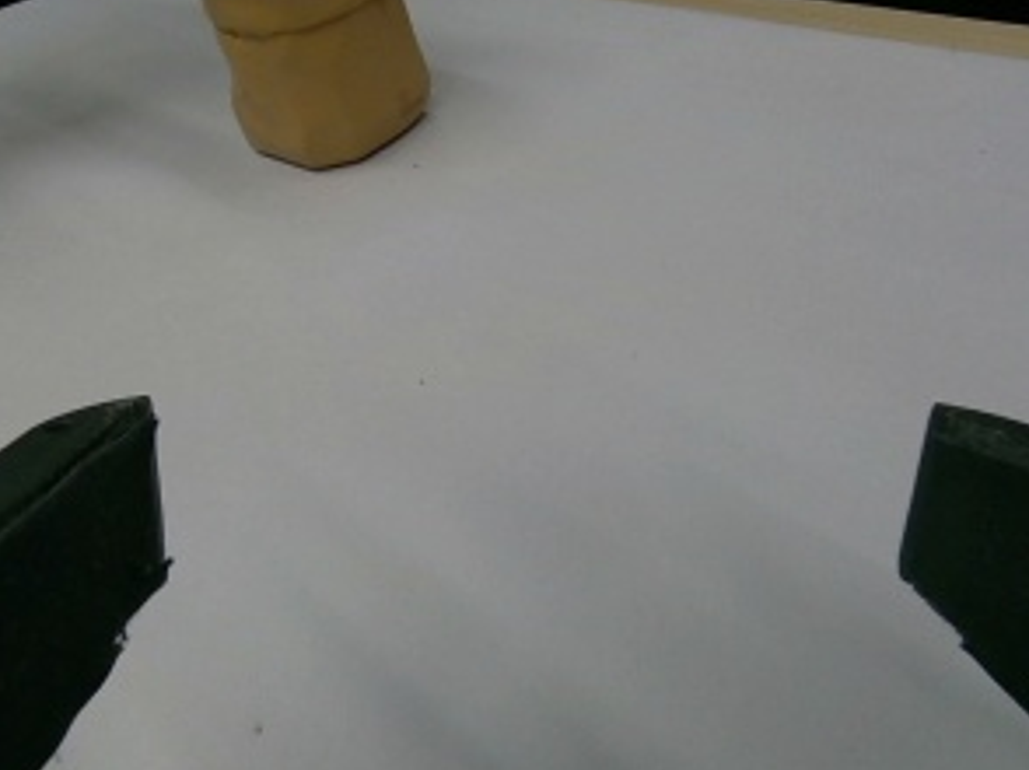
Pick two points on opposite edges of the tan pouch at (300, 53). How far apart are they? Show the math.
Physical size ≈ 7.3 cm
Endpoints: (231, 74), (406, 22)
Apparent size = √((406 − 231)² + (74 − 22)²) = 183 px
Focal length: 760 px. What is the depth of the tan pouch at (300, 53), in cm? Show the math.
Distance from the camera = focal length × physical size ÷ apparent size = 760 × 7.3 ÷ 183 = 30.3 cm
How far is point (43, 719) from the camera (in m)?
0.07
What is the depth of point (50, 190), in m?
0.34
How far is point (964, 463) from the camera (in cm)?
7.4
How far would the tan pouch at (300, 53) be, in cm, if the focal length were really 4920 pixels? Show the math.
Distance from the camera = focal length × physical size ÷ apparent size = 4920 × 7.3 ÷ 183 = 196.3 cm
